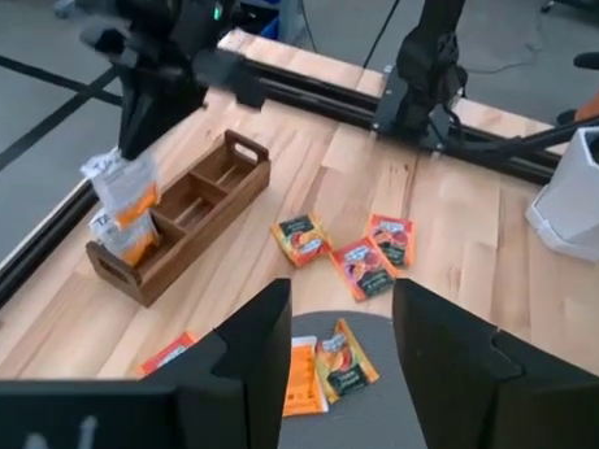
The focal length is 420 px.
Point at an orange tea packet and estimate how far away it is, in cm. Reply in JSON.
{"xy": [347, 373], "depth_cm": 44.3}
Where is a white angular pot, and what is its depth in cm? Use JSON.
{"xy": [590, 209], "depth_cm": 53.2}
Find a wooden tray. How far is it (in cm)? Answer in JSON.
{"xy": [205, 197], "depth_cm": 55.5}
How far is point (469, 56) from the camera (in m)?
2.68
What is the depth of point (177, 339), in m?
0.45
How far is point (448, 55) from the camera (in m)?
0.59
